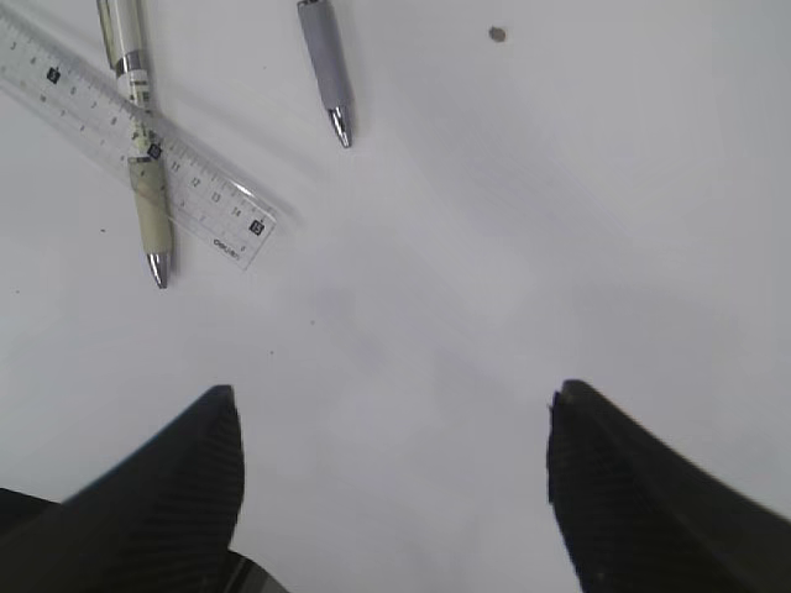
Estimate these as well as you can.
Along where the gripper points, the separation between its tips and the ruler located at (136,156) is 14.3 cm.
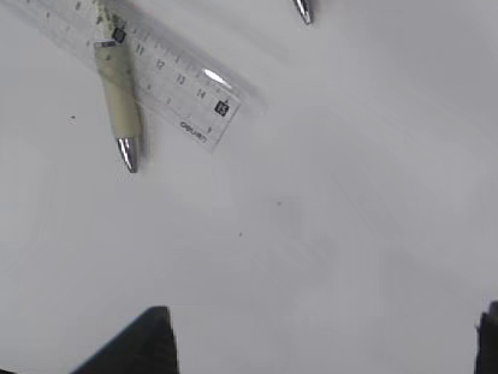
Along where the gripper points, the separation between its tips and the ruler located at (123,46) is 14.5 cm.
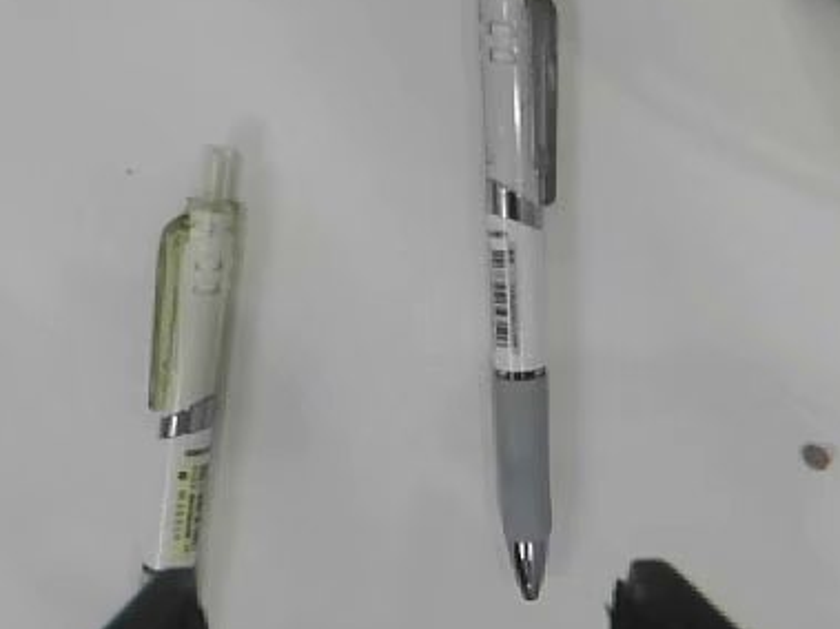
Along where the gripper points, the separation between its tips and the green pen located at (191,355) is 11.4 cm.
